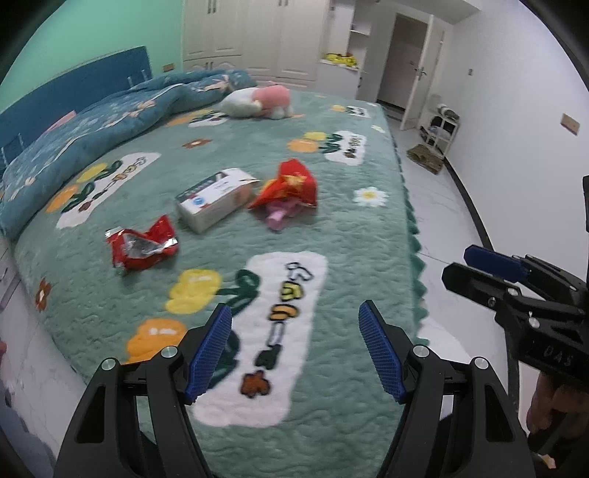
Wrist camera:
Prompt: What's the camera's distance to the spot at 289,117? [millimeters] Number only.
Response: 737

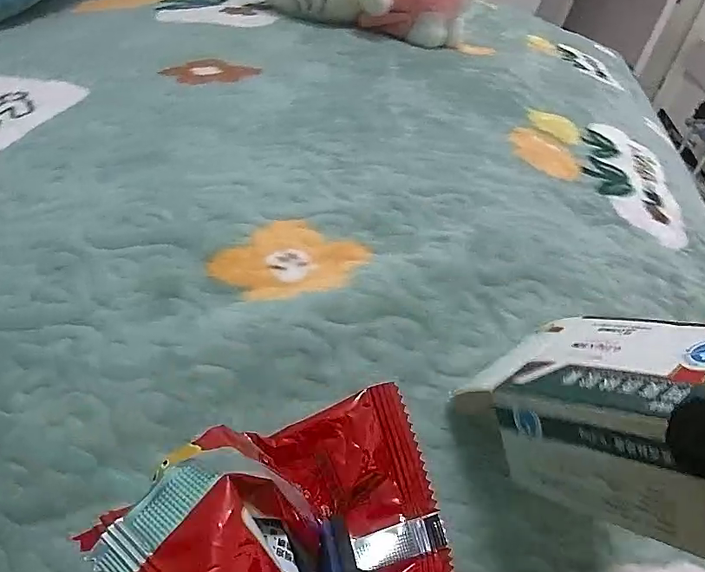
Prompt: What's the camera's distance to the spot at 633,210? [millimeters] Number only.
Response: 449

